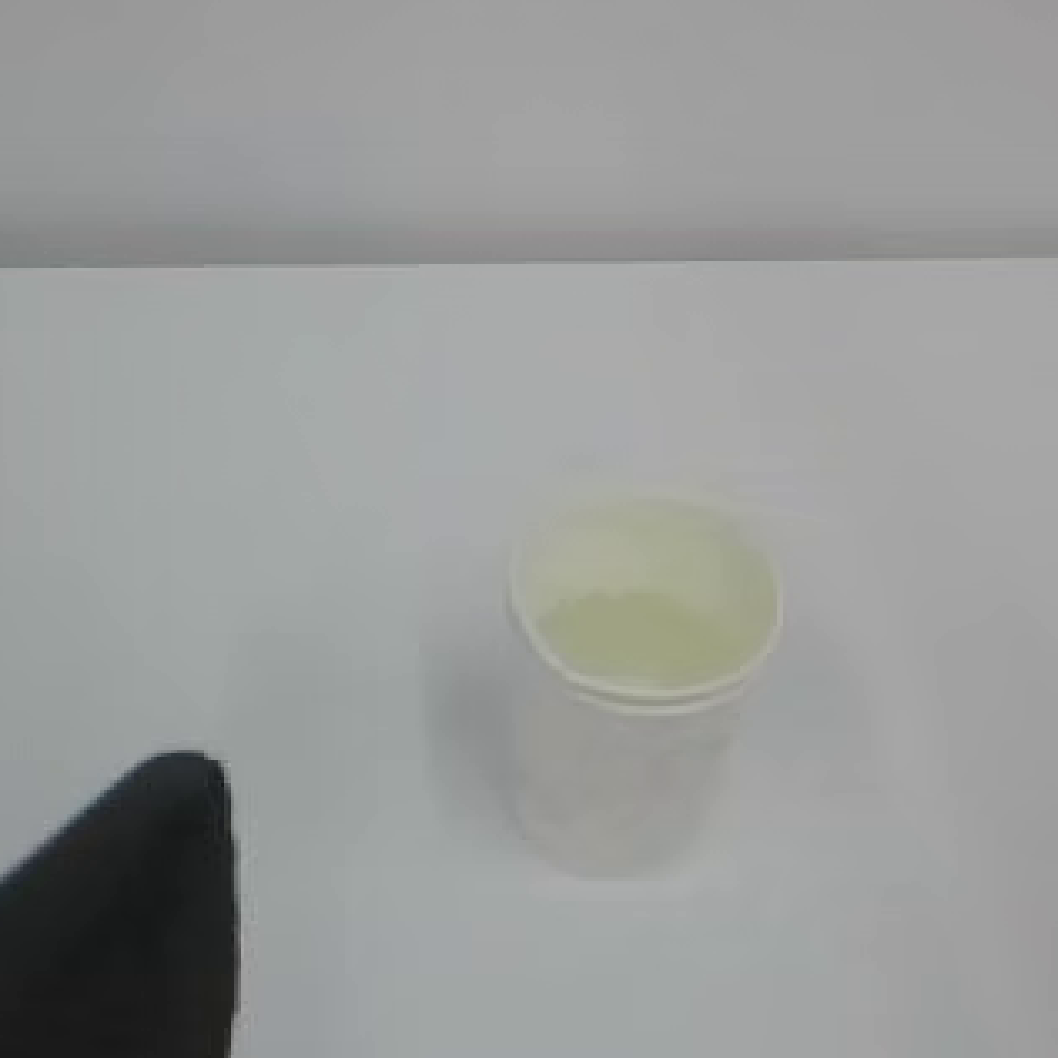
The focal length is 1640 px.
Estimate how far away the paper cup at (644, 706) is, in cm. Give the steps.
Real size ≈ 9.8 cm
Endpoints: (644, 497), (644, 868)
Apparent size = 868 - 497 = 371 px
Distance = focal length × real size / apparent size = 1640 × 9.8 / 371 = 43.3 cm
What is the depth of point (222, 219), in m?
0.67
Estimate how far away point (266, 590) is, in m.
0.51
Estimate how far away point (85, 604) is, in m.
0.50
